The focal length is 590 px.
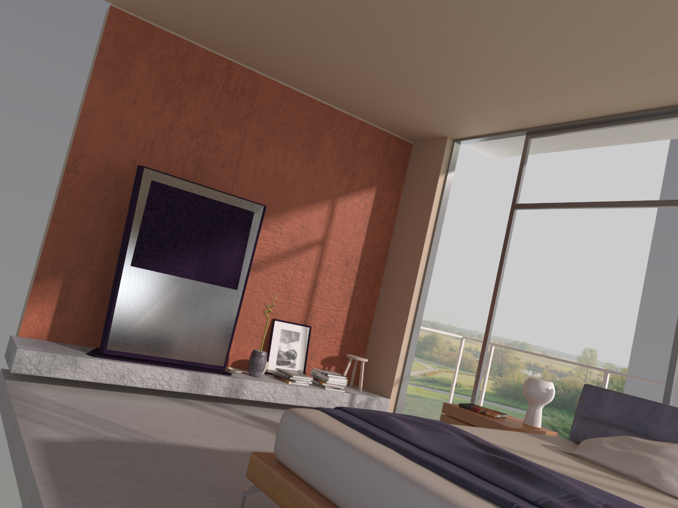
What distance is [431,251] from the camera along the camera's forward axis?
6328mm

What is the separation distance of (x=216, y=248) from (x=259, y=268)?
784 mm

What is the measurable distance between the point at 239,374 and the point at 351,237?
1989mm

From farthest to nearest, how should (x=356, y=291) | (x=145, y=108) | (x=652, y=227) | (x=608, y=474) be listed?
(x=652, y=227) → (x=356, y=291) → (x=145, y=108) → (x=608, y=474)

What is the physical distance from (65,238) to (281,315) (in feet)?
7.15

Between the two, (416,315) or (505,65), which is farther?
(416,315)

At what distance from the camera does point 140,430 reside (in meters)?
3.86

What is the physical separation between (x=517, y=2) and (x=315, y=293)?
3564 mm

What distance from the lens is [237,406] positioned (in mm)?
5344

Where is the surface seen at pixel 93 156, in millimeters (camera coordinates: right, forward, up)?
(-2089, 4986, 829)

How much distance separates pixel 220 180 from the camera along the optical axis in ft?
18.4

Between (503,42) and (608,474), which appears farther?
(503,42)

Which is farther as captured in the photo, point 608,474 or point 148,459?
point 148,459

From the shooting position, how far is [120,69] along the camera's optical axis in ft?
16.6

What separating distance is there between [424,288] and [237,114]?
2.63 meters

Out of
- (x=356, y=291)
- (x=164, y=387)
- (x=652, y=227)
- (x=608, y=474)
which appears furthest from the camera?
(x=652, y=227)

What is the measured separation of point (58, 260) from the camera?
4882mm

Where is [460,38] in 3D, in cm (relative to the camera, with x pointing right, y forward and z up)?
(87, 421, 155)

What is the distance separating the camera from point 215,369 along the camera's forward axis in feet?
17.2

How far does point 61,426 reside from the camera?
3573mm

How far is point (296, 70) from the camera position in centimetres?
552

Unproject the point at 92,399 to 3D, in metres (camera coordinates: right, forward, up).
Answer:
(-1.85, 4.40, -1.09)

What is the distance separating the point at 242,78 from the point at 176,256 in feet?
6.28
